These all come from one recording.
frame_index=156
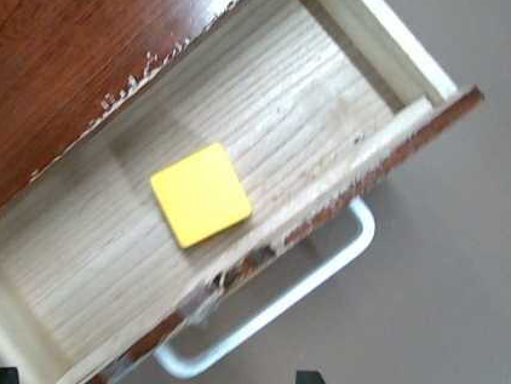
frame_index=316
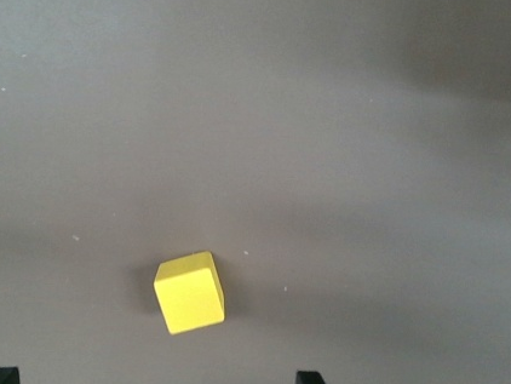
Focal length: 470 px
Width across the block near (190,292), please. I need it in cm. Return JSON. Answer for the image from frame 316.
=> {"answer_cm": 5.3}
